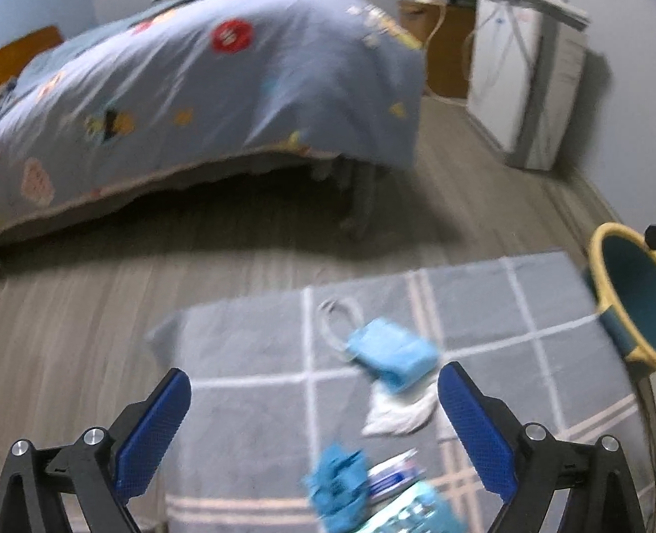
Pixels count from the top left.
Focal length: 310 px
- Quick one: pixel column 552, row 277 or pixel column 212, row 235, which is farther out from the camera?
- Pixel column 212, row 235.
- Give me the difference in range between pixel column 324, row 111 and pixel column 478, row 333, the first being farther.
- 19.2 cm.
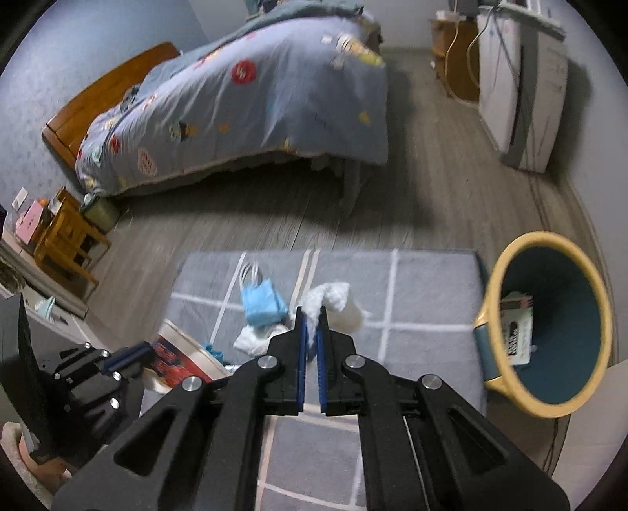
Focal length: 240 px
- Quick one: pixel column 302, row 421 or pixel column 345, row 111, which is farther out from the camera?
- Pixel column 345, row 111.
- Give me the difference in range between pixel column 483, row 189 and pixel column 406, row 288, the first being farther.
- 31.9 cm.
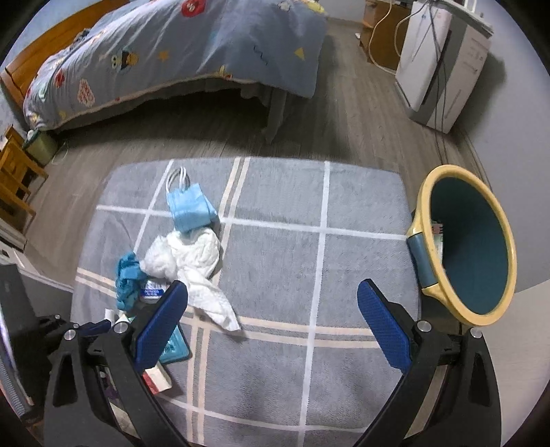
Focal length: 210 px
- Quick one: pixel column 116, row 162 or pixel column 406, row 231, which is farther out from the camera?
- Pixel column 116, row 162.
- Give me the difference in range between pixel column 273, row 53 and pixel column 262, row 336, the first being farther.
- 17.7 cm.
